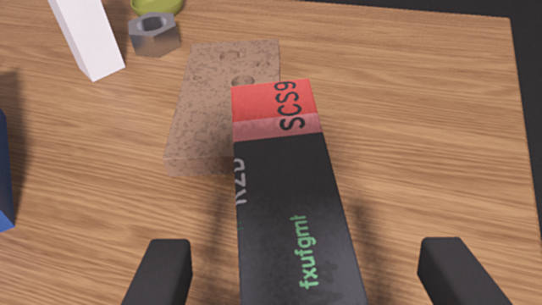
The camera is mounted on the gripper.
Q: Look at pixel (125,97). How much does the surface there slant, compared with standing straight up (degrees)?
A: 90 deg.
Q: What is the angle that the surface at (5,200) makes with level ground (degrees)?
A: 90 deg.
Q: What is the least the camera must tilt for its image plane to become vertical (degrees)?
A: 46 deg.
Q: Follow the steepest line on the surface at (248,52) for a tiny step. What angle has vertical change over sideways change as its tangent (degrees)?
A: 0 deg.
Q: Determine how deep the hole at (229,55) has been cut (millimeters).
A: 5 mm.
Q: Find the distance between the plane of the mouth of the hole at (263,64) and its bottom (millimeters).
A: 3 mm.
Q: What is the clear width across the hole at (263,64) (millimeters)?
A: 10 mm.
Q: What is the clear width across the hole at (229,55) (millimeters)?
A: 15 mm.
